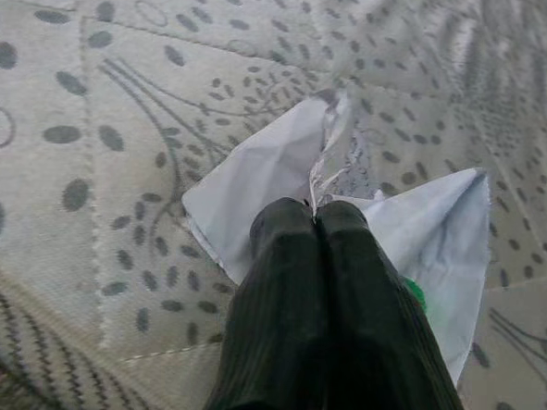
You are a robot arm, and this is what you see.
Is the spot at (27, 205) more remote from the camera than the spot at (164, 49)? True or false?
False.
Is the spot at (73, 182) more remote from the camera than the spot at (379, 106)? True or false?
False.
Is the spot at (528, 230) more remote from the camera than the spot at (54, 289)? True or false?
True.
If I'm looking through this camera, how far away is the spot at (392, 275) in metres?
The spot at (392, 275) sits about 0.067 metres away.
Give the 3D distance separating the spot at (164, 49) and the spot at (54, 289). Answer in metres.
Roughly 0.080 metres in a straight line.
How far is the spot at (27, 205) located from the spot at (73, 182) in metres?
I'd say 0.011 metres.
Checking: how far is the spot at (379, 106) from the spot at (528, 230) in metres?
About 0.097 metres, straight-line.
